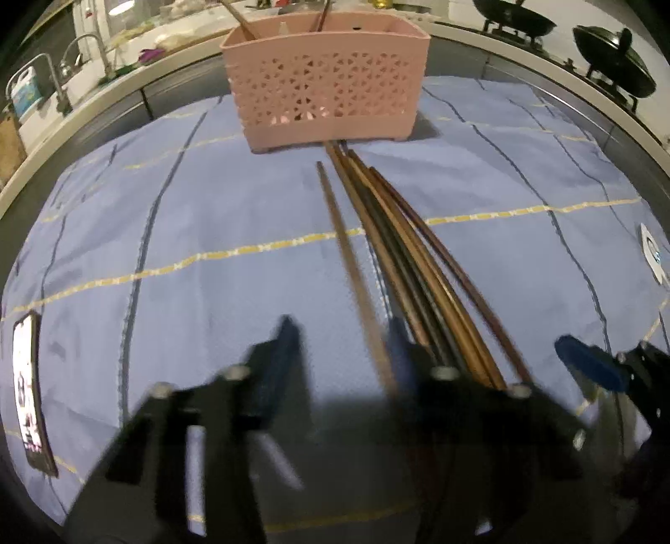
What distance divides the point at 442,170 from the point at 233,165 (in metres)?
0.178

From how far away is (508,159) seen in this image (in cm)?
20.9

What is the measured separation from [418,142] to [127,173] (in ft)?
1.048

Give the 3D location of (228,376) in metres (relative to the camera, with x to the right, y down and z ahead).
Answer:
(-0.037, 0.038, 0.076)

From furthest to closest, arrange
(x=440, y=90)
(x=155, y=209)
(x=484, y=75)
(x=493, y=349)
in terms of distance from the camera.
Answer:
(x=484, y=75) > (x=440, y=90) > (x=155, y=209) > (x=493, y=349)

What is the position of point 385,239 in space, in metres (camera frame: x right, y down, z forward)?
(0.028, -0.015, 0.155)

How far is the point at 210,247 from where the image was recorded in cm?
15.3

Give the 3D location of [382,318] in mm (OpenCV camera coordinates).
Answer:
(23, 28, 131)

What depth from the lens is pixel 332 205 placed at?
0.172 meters

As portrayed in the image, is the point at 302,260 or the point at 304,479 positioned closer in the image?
the point at 304,479

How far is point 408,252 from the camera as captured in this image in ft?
0.487

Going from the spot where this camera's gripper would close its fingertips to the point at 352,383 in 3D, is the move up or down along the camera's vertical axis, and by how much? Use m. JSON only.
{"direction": "down", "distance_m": 0.022}

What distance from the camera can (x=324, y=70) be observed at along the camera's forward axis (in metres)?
0.156

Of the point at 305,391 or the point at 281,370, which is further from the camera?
the point at 305,391

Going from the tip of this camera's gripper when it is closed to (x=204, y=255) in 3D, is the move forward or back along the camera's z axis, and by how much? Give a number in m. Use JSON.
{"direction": "forward", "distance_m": 0.019}

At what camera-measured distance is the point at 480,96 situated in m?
0.321

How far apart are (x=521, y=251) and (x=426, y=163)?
0.106 metres

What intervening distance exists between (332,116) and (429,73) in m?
0.689

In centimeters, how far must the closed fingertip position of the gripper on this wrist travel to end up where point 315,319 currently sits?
1.4

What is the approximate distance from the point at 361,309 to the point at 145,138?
1.249 ft

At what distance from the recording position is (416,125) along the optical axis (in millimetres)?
236

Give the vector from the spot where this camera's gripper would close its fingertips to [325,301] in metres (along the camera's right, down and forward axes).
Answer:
(-0.007, -0.015, 0.005)

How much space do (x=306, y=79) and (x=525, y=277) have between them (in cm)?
21.3

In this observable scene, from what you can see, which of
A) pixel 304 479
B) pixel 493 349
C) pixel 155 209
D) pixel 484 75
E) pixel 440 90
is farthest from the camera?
pixel 484 75

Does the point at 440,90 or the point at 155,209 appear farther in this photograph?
the point at 440,90

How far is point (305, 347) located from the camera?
0.123 metres

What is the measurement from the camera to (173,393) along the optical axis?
0.064 metres
